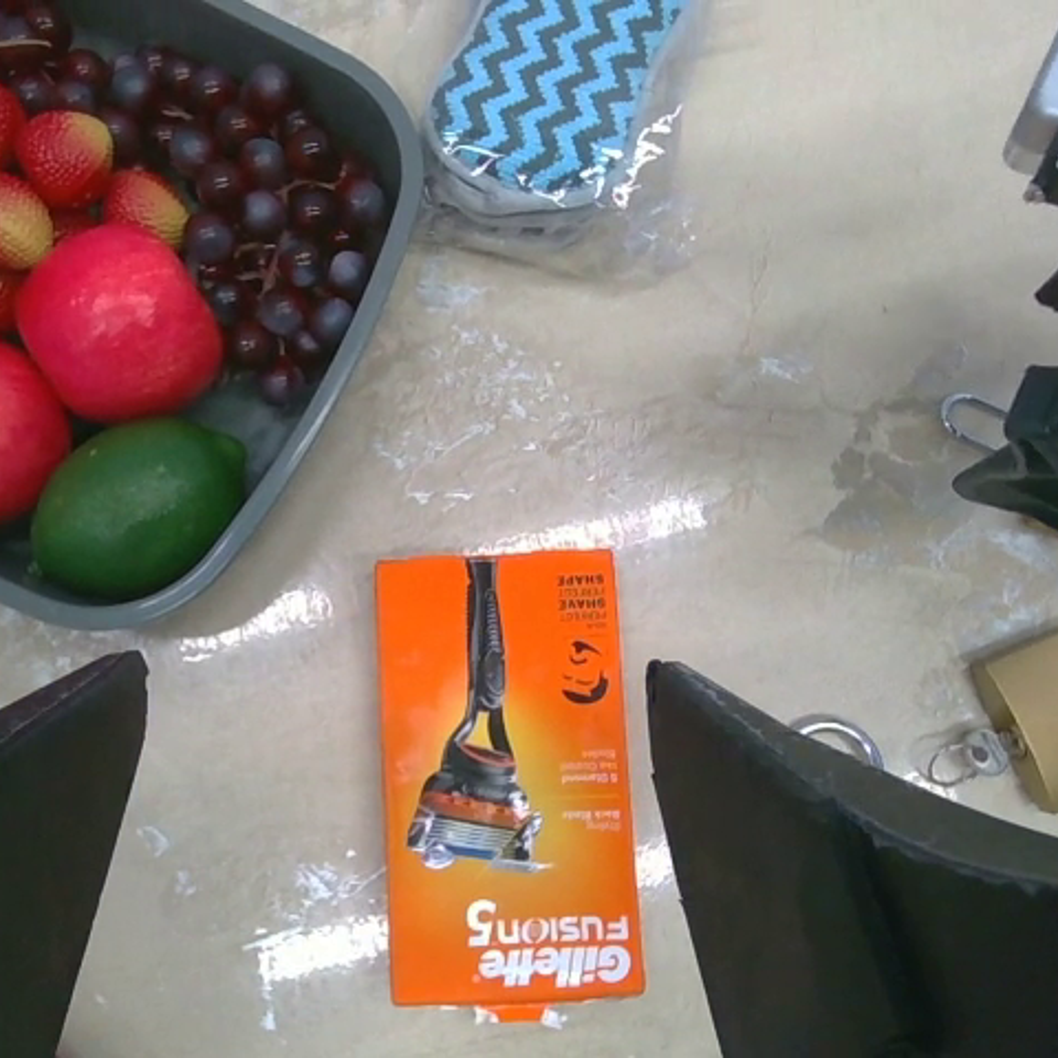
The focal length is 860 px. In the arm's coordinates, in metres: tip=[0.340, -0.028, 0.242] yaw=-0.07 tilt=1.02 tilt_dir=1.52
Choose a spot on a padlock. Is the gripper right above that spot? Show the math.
Padlock: at (1054, 693)
Going straight down, the gripper lands at: (424, 685)
Offset right in the image ≈ 0.263 m
Offset up in the image ≈ -0.004 m
Image right, in the arm's axes = (cos(yaw), sin(yaw)) = (cos(-0.07), sin(-0.07)) = (0.998, -0.070)
Image up, in the arm's axes = (-sin(yaw), cos(yaw)) = (0.070, 0.998)
Move = offset right × image right + offset up × image up = 0.263 × (0.998, -0.070) + (-0.004) × (0.070, 0.998) = (0.262, -0.022) m
Target = tip + move = (0.340, -0.028) + (0.262, -0.022) = (0.602, -0.050) m
Length of the move = √(0.262² + (-0.022)²) = 0.263 m
Lined up (within 0.02 m)? 0.263 ≥ 0.02, so no
